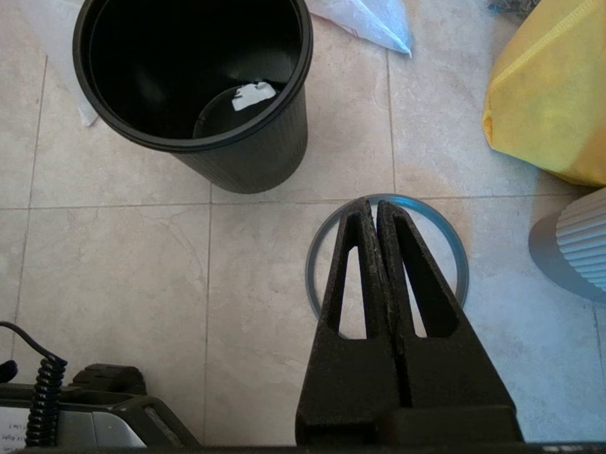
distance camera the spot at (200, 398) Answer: That's 633 mm.
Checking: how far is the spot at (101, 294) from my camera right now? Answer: That's 677 mm.
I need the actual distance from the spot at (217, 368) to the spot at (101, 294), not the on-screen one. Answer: I get 226 mm.
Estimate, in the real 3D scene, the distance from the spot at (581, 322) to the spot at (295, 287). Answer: Roughly 462 mm.
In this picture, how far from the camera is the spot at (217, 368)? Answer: Around 638 mm.
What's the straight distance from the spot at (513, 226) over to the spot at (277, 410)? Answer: My estimate is 477 mm.
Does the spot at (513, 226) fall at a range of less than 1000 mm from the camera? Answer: yes
